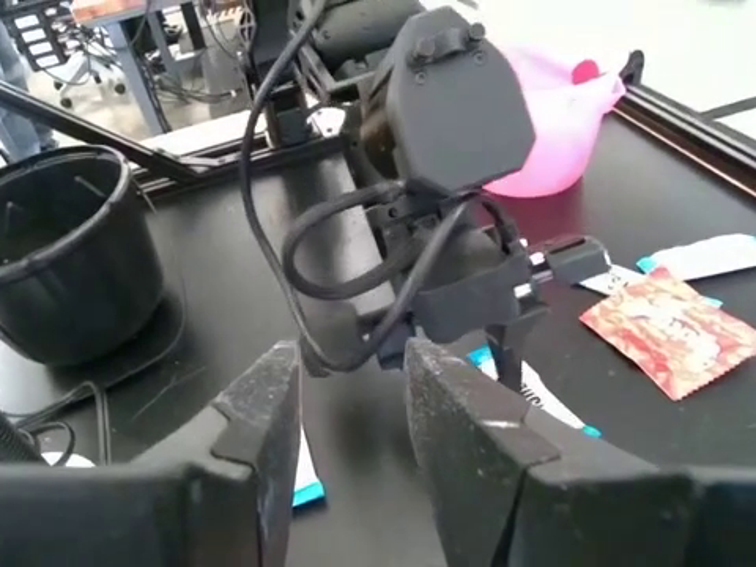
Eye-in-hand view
**Swiping the pink cup away from the gripper: right or left, from the camera's view?**
right

**Should a person facing the camera turn left to look at the pink cup?**
yes

